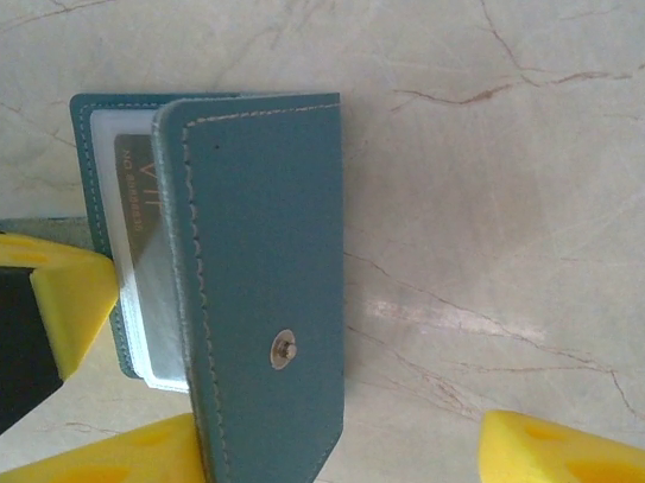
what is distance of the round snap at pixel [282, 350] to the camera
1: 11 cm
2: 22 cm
1
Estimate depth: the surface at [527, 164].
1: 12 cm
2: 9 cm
1
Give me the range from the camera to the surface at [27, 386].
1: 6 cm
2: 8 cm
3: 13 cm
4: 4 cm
3
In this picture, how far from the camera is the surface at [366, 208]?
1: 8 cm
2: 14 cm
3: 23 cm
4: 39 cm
2
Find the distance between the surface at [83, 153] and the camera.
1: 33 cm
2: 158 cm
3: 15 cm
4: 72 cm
3
